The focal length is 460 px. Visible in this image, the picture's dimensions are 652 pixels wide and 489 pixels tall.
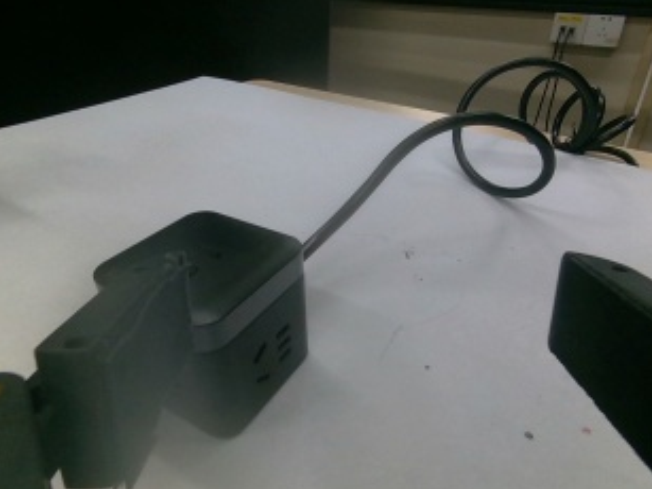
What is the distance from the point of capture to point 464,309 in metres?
0.230

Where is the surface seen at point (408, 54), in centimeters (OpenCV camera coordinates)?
(26.7, -61.2, 148.2)

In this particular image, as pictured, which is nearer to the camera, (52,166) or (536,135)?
(536,135)

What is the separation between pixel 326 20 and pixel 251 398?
1.452 m

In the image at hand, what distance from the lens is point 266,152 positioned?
41.3cm

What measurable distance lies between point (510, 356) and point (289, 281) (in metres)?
0.106

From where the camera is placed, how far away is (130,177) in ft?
1.225

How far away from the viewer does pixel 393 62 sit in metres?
1.517

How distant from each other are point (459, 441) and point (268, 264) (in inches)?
3.77

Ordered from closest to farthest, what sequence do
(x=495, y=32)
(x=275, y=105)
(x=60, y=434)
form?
(x=60, y=434)
(x=275, y=105)
(x=495, y=32)

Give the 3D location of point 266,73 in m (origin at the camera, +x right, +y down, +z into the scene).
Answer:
(-0.161, -0.463, 1.252)

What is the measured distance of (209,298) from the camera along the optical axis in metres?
0.150

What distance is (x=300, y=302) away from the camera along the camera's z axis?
0.610 ft

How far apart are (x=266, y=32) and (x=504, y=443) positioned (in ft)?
4.028

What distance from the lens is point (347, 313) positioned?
230mm

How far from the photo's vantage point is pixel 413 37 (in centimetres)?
144.9

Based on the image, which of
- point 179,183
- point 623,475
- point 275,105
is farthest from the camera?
point 275,105

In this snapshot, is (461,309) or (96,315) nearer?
(96,315)

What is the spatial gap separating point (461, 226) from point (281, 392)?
0.167 m

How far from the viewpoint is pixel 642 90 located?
1230 millimetres

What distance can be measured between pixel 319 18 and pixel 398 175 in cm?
119.8

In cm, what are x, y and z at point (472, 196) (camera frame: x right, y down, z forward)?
(10.6, -3.4, 33.2)

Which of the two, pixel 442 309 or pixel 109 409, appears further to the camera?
pixel 442 309
